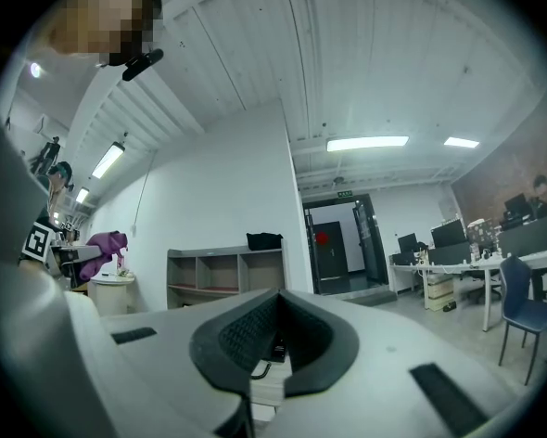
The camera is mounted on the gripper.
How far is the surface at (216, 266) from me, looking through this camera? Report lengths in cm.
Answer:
91.6 centimetres
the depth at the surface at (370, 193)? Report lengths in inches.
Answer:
132.2 inches
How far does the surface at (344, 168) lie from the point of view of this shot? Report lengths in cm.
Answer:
241.8 centimetres
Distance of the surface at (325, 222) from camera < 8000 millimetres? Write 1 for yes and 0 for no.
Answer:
1
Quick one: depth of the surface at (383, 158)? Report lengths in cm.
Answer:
220.7 centimetres
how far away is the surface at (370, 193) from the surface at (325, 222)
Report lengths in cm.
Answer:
151.2 centimetres
